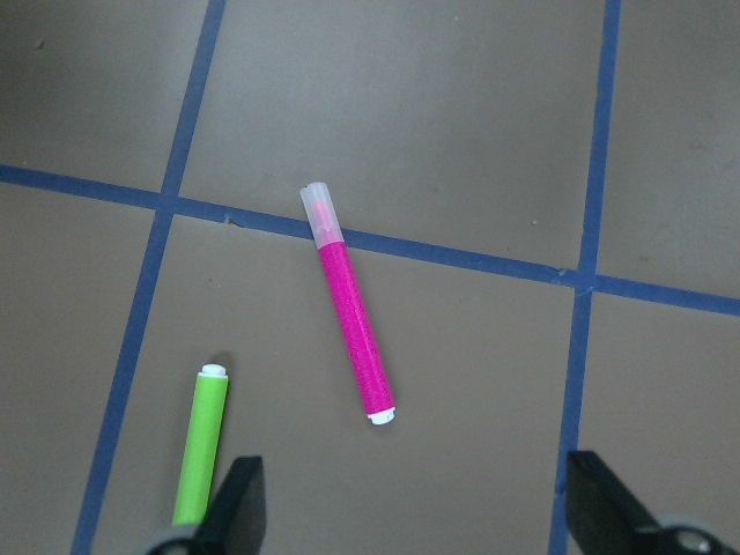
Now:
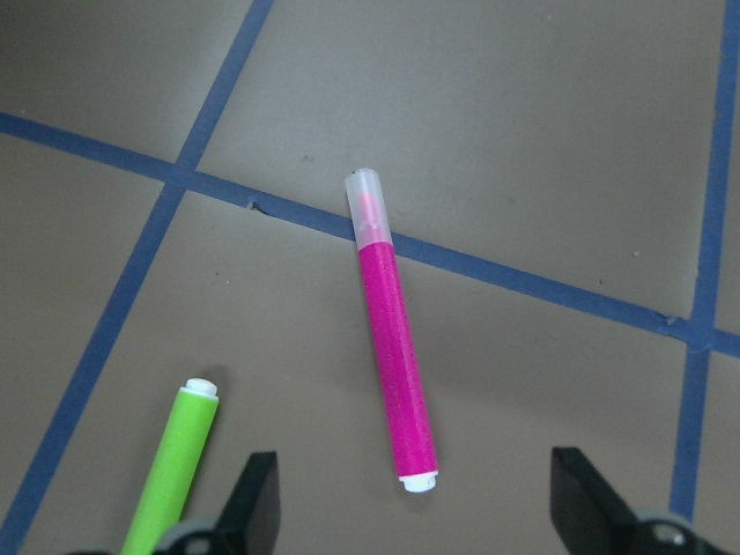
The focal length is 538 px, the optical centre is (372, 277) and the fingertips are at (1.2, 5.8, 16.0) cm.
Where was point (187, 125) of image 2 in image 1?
[164, 157]
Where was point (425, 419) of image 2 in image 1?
[382, 372]
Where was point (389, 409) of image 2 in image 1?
[355, 368]
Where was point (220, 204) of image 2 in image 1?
[203, 223]
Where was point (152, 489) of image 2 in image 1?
[190, 449]
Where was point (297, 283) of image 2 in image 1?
[274, 280]
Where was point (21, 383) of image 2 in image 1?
[76, 384]
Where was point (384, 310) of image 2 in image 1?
[343, 296]
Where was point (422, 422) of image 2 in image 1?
[380, 375]
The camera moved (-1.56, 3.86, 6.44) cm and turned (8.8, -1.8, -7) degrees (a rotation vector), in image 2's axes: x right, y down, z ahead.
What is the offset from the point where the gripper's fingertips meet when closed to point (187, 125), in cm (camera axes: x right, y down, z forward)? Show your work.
Same point in image 1: (164, 157)
Lens distortion: small
With the camera's turn undone = (164, 157) rotated by (-8.8, 1.8, 7) degrees = (199, 220)
Parallax in y = 220 - 125 = 95 px
Pixels from centre = 220 - 277 = -57 px
Depth = (focal length * move down - pixels from centre * move ahead) / parallax = (538 * 3.86 - (-57) * 6.44) / 95 = (2076.68 - (-367.08)) / 95 = 2443.76 / 95 = 25.7 cm
Right of the camera = (x - centre x) * depth / focal length = (187 - 372) * 25.7 / 538 = -8.8 cm
Down from the camera = (y - centre y) * depth / focal length = (125 - 277) * 25.7 / 538 = -7.3 cm
Offset = (right, down, depth) - fingertips = (-8.8, -7.3, 25.7) - (1.2, 5.8, 16.0) = (-10.0, -13.1, 9.7) cm
Would closing now pinch that exact spot? no
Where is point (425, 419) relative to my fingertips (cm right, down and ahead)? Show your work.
Same point in image 1: (382, 372)
Lens distortion: small
With the camera's turn undone = (382, 372) rotated by (-8.8, 1.8, 7) degrees = (382, 462)
Parallax in x = 382 - 425 = -43 px
Pixels from centre = 382 - 372 = 10 px
Depth = (focal length * move right - pixels from centre * move ahead) / parallax = (538 * (-1.56) - 10 * 6.44) / (-43) = (-839.28 - 64.4) / (-43) = -903.68 / (-43) = 21.0 cm
Right of the camera = (x - centre x) * depth / focal length = (425 - 372) * 21.0 / 538 = 2.1 cm
Down from the camera = (y - centre y) * depth / focal length = (419 - 277) * 21.0 / 538 = 5.5 cm
Offset = (right, down, depth) - fingertips = (2.1, 5.5, 21.0) - (1.2, 5.8, 16.0) = (0.9, -0.3, 5.0) cm
Would closing now pinch that exact spot? no
